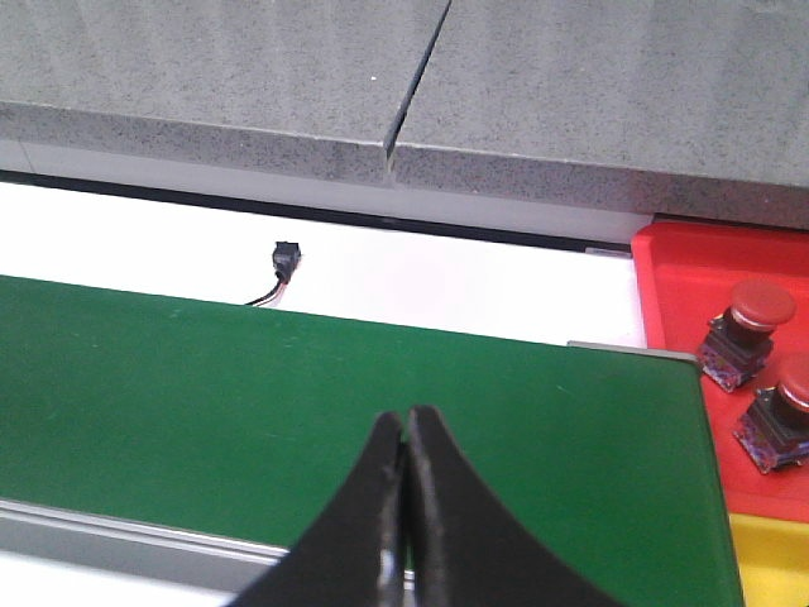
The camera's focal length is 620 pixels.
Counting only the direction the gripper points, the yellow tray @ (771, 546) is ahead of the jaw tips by 0.177 m.
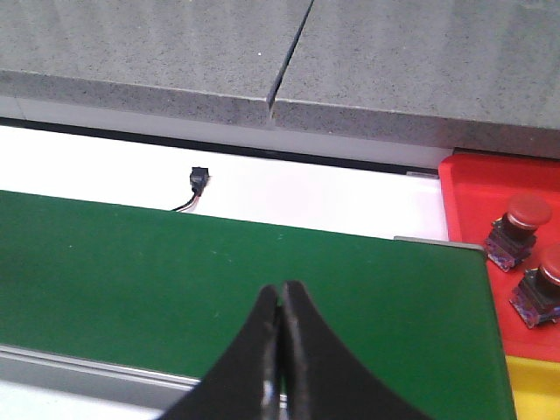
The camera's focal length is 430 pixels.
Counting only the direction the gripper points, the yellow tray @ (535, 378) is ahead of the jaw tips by 0.177 m.
